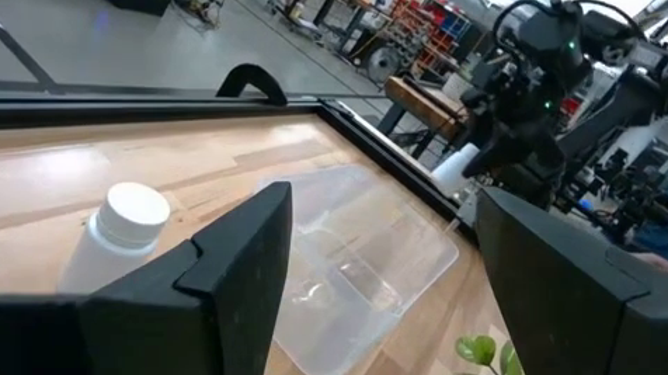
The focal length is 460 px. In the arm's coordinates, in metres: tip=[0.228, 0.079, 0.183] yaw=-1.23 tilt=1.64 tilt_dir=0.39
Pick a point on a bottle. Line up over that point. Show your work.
Bottle: at (119, 238)
Spot straight below the gripper: below the picture
Offset right in the picture ≈ -0.075 m
Offset up in the picture ≈ 0.122 m
Picture right, in the arm's axes = (cos(yaw), sin(yaw)) = (cos(-1.23), sin(-1.23)) = (0.334, -0.942)
Picture up, in the arm's axes = (-sin(yaw), cos(yaw)) = (0.942, 0.334)
Move = offset right × picture right + offset up × picture up = -0.075 × (0.334, -0.942) + 0.122 × (0.942, 0.334) = (0.090, 0.111) m
New position = tip + move = (0.228, 0.079) + (0.090, 0.111) = (0.318, 0.190) m
Distance to move = √(0.090² + 0.111²) = 0.143 m
Lined up before the move (within 0.02 m)? 0.143 ≥ 0.02, so no
